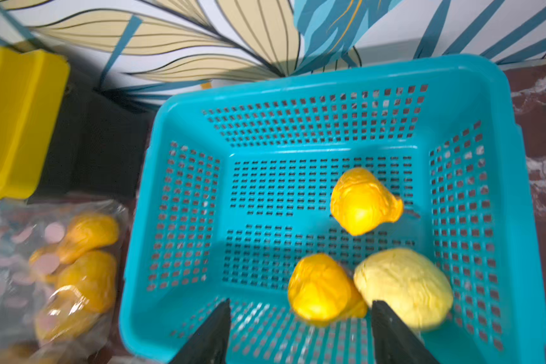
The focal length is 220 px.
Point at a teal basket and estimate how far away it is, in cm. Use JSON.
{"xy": [253, 150], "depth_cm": 32.9}
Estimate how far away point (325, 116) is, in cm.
25.4
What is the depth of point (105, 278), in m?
0.333
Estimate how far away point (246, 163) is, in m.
0.338
